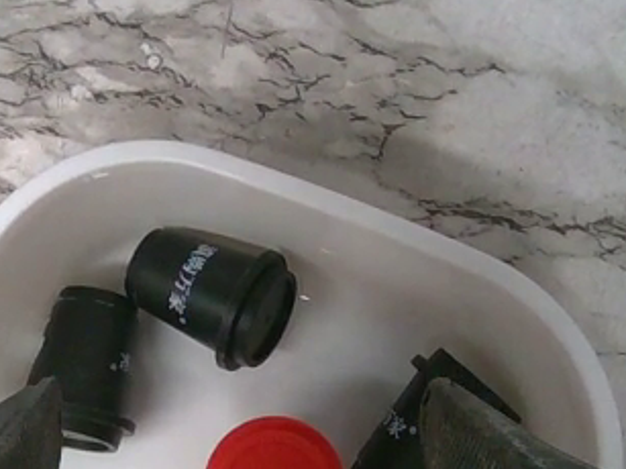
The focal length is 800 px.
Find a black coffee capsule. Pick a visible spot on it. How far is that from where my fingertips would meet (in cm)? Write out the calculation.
Where the fingertips would meet: at (222, 407), depth ≈ 14.9 cm
Black coffee capsule: at (223, 290), depth ≈ 22.2 cm
Forward = object depth − fingertip depth = 22.2 − 14.9 = 7.3 cm
Right of the fingertips ≈ -0.3 cm
Down from the fingertips ≈ -2.3 cm
Distance = √(forward² + right² + down²) = √(7.3² + (-0.3)² + (-2.3)²) = 7.7 cm
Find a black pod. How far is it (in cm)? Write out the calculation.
Position in the image: (82, 355)
Edges: (33, 367), (129, 369)
Apparent size = √((129 − 33)² + (369 − 367)²) = 96 px
Real size ≈ 2.6 cm
Depth = focal length × real size ÷ apparent size = 800 × 2.6 ÷ 96 = 21.7 cm
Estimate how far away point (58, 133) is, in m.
0.265
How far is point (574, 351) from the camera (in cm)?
18.2
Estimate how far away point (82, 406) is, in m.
0.217
